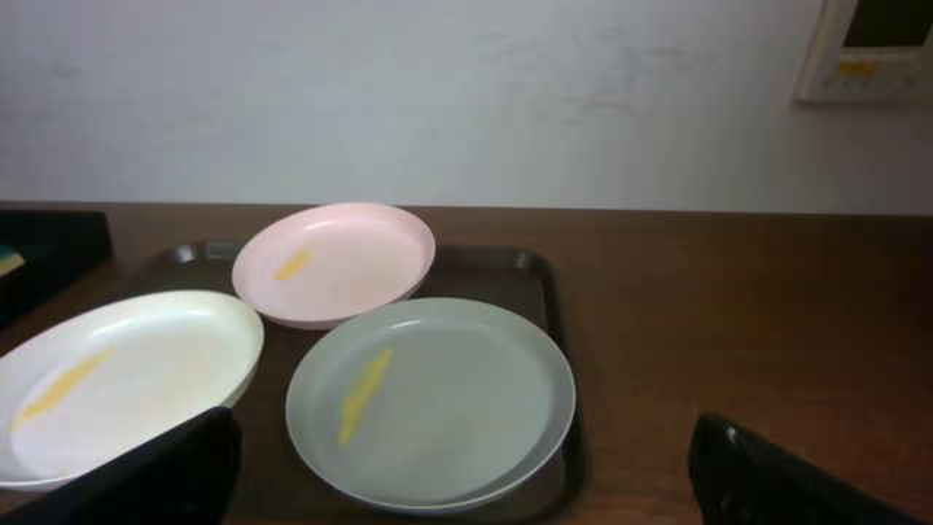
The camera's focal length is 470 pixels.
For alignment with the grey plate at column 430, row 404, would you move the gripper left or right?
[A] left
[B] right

[A]

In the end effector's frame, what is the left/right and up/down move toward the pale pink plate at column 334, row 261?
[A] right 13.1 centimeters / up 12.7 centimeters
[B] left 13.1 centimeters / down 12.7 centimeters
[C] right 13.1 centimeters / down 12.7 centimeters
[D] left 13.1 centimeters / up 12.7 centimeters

[B]

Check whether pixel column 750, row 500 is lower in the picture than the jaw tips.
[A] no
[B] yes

[B]

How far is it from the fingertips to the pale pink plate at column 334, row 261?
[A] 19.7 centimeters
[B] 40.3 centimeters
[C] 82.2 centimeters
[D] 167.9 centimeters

[B]

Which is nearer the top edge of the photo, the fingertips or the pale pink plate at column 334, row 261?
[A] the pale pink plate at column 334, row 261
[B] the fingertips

[A]

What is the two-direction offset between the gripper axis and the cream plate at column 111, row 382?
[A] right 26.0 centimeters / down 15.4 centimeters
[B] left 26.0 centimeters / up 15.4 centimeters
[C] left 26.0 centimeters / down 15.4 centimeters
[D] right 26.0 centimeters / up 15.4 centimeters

[C]

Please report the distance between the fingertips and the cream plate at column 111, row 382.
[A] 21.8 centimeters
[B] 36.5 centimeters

[B]

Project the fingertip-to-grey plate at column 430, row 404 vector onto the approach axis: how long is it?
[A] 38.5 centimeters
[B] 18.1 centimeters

[B]

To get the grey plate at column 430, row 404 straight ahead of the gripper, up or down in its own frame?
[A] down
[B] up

[A]

